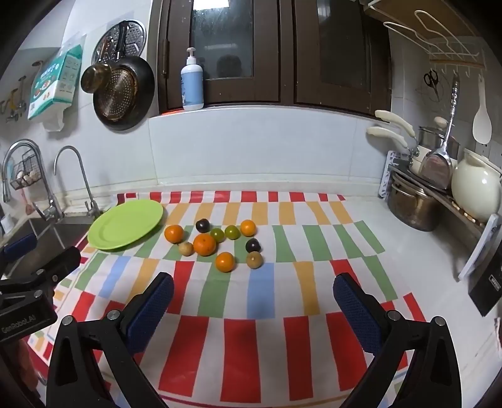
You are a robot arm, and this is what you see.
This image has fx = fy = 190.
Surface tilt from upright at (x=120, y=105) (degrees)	6 deg
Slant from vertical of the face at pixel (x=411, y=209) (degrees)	4 deg
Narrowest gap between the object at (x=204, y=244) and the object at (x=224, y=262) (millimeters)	28 millimeters
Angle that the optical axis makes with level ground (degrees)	28 deg
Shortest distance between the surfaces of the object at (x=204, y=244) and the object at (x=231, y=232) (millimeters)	40 millimeters
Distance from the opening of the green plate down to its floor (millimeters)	14 millimeters
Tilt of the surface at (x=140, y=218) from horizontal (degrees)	4 deg
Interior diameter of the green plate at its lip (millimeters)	192 millimeters
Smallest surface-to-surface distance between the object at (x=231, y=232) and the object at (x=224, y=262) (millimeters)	67 millimeters
